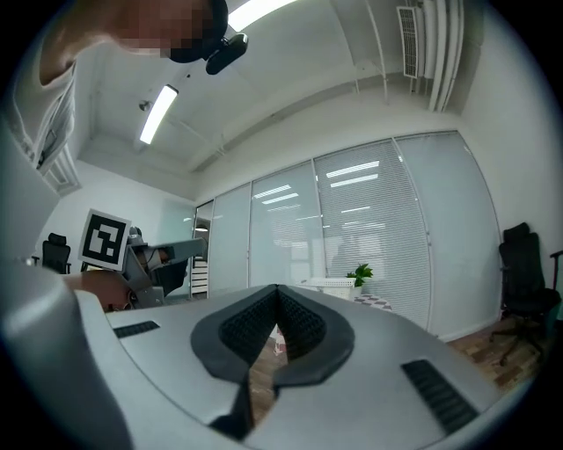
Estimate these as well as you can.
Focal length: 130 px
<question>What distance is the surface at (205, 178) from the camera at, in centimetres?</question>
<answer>Looks like 329.3 centimetres.</answer>
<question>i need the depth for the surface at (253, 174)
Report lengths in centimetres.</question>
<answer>Approximately 226.8 centimetres.</answer>
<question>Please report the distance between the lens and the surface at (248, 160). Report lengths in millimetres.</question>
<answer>About 2454 millimetres.</answer>
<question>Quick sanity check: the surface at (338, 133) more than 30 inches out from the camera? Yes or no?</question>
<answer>Yes</answer>
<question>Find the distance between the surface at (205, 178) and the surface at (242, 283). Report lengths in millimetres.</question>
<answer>It comes to 2973 millimetres.</answer>
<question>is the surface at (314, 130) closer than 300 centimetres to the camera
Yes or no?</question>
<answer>Yes</answer>
